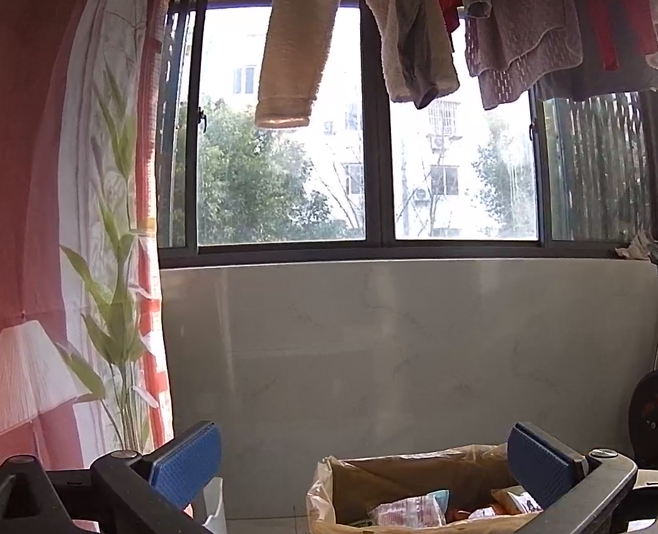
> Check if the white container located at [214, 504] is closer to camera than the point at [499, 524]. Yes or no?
no
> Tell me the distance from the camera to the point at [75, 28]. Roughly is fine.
Maybe 0.6 meters.
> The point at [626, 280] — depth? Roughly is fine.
Estimated at 1.8 meters.
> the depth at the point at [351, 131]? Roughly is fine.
Somewhere near 1.8 meters.
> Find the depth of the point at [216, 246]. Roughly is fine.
Around 1.8 meters.
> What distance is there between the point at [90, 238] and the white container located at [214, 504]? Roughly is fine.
I get 0.9 meters.
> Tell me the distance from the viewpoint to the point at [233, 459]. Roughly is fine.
About 1.6 meters from the camera.
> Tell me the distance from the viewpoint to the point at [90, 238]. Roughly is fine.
0.7 meters from the camera.
